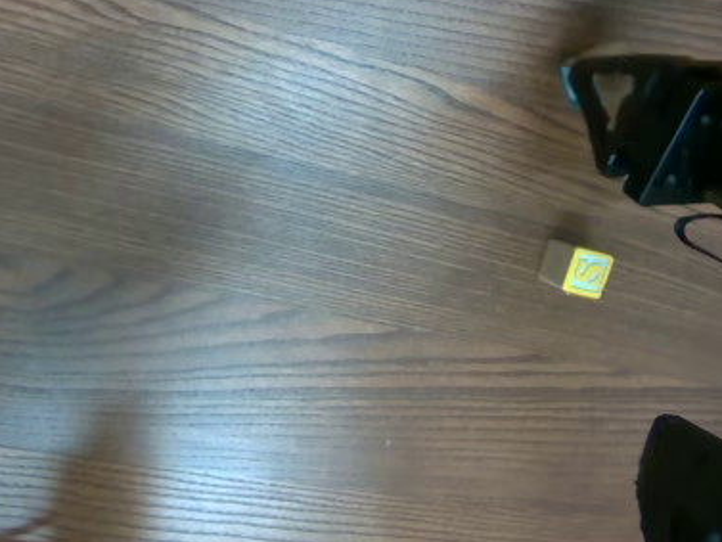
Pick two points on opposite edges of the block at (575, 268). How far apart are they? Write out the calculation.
True span: about 2.9 cm
Edge pixels: (568, 291), (582, 247)
Span in pixels = sqrt((582 - 568)^2 + (291 - 247)^2) = 46 px
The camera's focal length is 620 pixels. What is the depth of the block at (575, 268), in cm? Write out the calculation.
Distance = focal length * true span / span in pixels = 620 * 2.9 / 46 = 39.1 cm
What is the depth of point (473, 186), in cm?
40.6
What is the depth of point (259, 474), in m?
0.416
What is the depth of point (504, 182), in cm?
41.0
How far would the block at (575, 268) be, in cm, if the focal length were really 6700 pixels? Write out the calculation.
Distance = focal length * true span / span in pixels = 6700 * 2.9 / 46 = 422.4 cm
